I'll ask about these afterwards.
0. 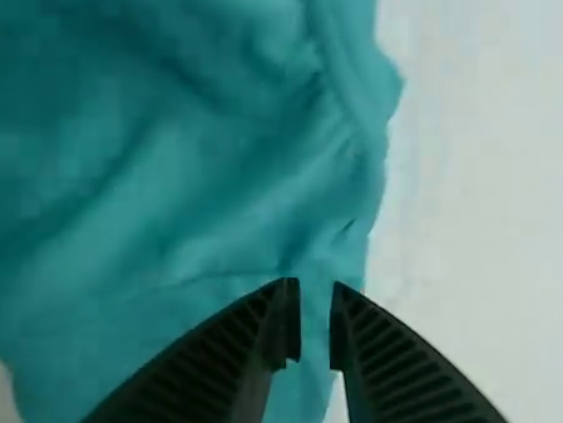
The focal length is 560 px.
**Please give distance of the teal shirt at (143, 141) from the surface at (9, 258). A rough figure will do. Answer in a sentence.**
It comes to 67 millimetres.

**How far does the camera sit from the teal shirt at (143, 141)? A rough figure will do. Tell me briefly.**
Close to 197 millimetres.

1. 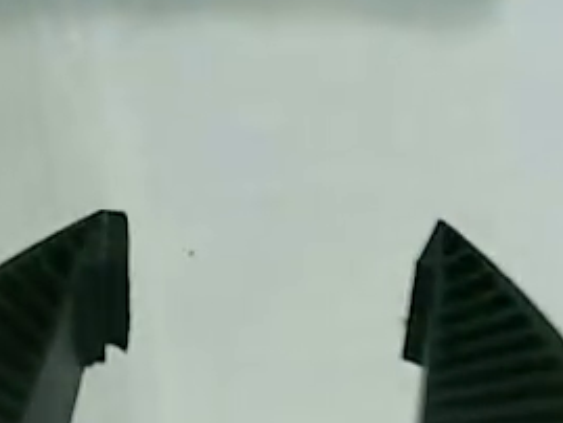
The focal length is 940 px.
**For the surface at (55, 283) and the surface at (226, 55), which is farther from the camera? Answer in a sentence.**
The surface at (226, 55) is more distant.

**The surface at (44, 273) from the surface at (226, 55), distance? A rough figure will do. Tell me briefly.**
~122 millimetres

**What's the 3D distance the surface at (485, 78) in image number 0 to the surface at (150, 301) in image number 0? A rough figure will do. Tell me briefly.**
About 142 millimetres.

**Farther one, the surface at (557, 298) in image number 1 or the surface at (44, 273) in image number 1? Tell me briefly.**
the surface at (557, 298) in image number 1

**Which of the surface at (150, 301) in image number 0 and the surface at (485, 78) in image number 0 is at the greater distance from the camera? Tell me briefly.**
The surface at (150, 301) in image number 0, I'd say.

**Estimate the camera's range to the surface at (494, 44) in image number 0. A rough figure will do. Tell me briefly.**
Around 182 millimetres.

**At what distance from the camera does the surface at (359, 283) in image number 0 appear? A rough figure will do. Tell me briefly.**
Looks like 207 millimetres.

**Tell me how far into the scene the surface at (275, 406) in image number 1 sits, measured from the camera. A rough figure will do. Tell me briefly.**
Maybe 233 millimetres.

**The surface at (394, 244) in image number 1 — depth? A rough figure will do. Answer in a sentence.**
It's 241 millimetres away.

